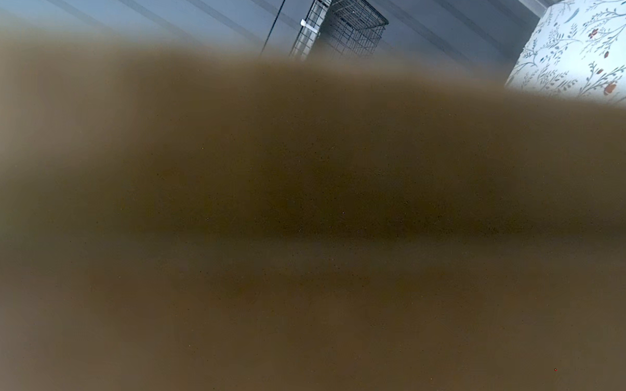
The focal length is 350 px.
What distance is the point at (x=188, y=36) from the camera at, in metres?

0.681

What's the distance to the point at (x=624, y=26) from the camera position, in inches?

16.0

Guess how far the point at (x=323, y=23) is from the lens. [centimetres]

66.2

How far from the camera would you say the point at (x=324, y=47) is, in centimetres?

67.1

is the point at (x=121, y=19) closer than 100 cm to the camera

yes

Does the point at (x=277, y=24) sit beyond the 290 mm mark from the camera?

yes

